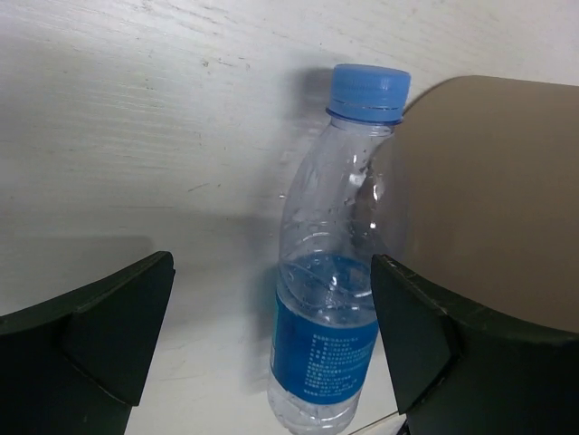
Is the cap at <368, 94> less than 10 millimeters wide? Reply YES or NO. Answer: NO.
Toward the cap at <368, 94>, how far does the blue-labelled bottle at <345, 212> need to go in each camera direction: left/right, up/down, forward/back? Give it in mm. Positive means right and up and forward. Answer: (+5, +45, -28)
